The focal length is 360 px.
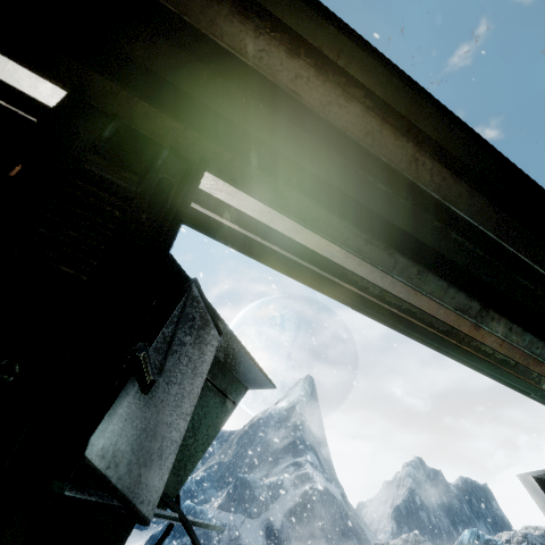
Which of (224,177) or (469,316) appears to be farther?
(469,316)

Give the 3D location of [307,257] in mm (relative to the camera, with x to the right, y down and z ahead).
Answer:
(106, -50, 1093)

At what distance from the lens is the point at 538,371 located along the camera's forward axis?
148cm

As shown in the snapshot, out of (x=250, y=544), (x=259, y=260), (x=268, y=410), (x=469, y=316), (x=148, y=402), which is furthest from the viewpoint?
(x=268, y=410)

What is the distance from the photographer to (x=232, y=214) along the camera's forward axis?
39.5 inches

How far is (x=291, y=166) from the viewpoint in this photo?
1.01 metres

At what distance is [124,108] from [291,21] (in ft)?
1.59

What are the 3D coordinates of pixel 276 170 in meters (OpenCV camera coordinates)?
(0.01, -0.29, 1.01)

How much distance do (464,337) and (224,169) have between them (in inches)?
41.2

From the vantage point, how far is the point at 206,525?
1265 millimetres

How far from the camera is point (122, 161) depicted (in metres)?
0.74

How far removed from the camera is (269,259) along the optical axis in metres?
1.11

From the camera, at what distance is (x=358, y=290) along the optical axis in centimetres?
117

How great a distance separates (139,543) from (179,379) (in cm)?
5172

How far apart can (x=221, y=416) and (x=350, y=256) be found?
3.47 feet

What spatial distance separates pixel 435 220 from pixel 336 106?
495 mm

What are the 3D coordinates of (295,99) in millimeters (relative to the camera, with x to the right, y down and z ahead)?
(64, -475, 970)

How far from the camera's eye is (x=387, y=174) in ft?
3.59

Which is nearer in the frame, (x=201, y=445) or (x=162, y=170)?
(x=162, y=170)

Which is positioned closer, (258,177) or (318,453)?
(258,177)

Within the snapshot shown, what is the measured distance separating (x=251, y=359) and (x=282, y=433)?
70838mm

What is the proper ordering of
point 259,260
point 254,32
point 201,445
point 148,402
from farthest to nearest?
point 201,445, point 259,260, point 148,402, point 254,32

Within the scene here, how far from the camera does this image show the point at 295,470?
2113 inches
